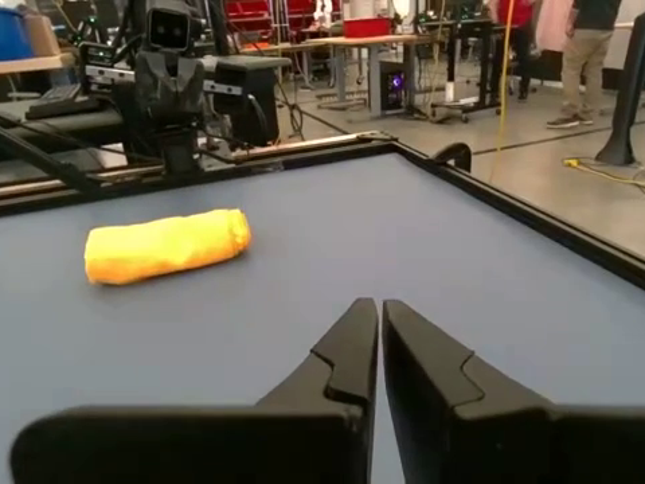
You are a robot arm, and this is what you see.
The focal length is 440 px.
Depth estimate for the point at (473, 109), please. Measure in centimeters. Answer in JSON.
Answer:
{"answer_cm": 363.5}
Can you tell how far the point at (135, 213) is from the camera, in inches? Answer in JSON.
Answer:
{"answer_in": 23.4}
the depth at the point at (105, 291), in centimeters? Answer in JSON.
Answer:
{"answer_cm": 40.3}
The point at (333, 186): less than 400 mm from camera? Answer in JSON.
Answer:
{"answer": false}
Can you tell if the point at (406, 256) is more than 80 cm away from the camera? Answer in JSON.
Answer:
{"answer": false}
